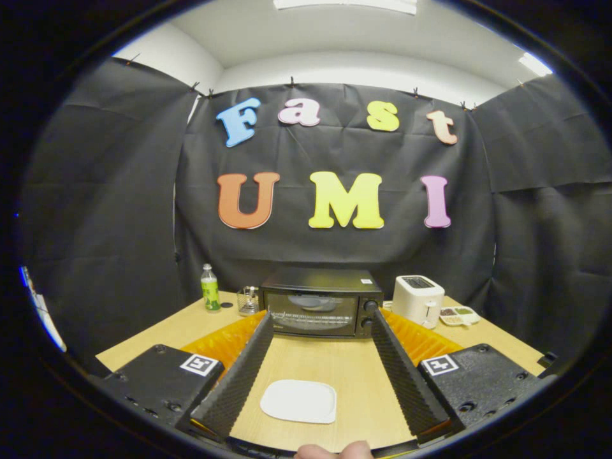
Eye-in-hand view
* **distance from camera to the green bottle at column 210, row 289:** 26 inches
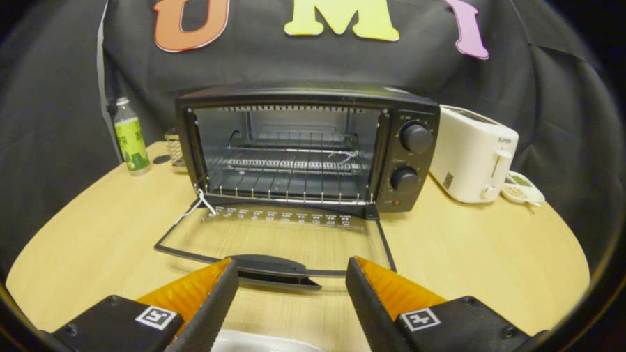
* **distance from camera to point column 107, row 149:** 24 inches
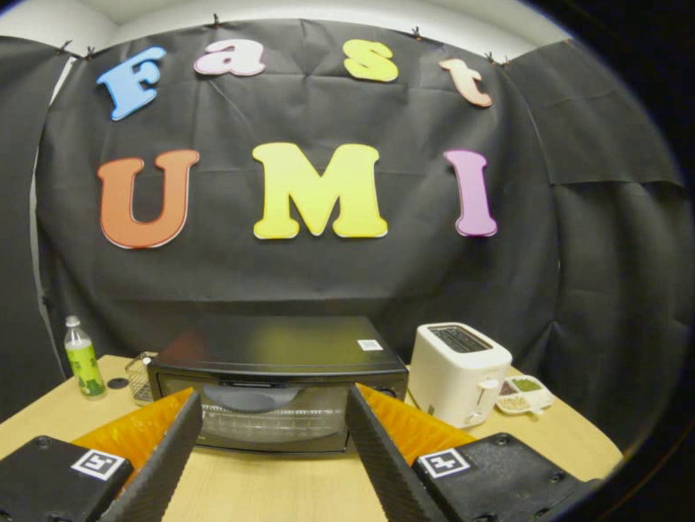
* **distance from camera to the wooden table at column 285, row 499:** 10 inches
